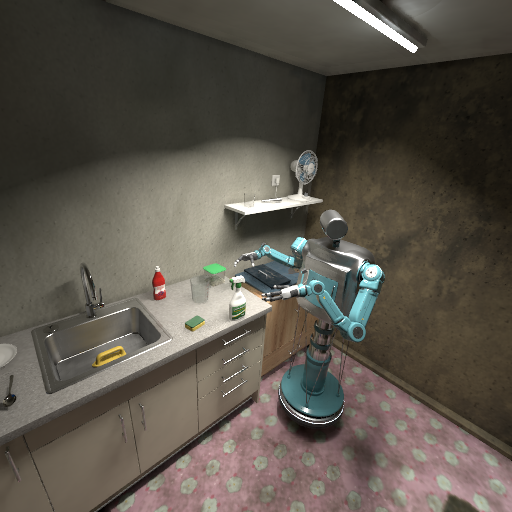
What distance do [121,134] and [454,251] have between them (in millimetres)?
2194

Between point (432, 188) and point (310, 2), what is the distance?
1.397 meters

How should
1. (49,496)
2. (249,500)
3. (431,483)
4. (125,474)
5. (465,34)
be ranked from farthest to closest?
(431,483) > (249,500) > (125,474) > (465,34) > (49,496)

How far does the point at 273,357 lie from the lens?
7.577ft

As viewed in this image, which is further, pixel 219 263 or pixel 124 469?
pixel 219 263

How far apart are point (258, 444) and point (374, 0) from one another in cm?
240.5

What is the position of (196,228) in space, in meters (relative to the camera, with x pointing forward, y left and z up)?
(1.919, 0.415, 0.192)

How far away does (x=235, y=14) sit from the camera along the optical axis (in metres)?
1.250

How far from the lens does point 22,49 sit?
109.1cm

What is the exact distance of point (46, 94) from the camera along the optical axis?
118.1cm

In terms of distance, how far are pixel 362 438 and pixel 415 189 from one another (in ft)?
5.930

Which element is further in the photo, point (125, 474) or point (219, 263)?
point (219, 263)

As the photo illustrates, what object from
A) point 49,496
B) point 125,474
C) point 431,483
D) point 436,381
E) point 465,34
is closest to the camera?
point 49,496

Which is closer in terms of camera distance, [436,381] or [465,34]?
[465,34]

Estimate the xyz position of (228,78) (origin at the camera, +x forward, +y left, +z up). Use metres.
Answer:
(1.712, 0.171, 1.105)

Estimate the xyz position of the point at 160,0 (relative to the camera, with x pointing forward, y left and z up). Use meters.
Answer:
(1.165, 0.405, 1.082)

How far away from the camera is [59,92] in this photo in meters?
1.207

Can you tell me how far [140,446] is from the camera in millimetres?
1442

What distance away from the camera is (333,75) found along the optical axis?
2239 mm

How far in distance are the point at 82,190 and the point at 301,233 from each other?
6.353 ft

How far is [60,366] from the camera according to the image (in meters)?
1.427

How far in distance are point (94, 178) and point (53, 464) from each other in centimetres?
128.8

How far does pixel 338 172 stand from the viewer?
239.6 centimetres
